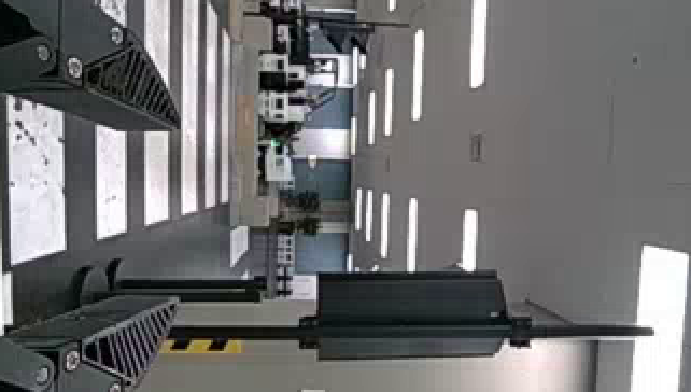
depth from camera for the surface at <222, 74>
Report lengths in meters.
6.0
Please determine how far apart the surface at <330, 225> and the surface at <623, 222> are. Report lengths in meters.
10.8
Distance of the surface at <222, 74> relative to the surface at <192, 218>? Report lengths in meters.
2.3
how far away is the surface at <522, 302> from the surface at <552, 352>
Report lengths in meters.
0.9
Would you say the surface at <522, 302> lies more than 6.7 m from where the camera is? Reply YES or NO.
NO
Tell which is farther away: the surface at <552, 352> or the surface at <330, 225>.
surface at <330, 225>
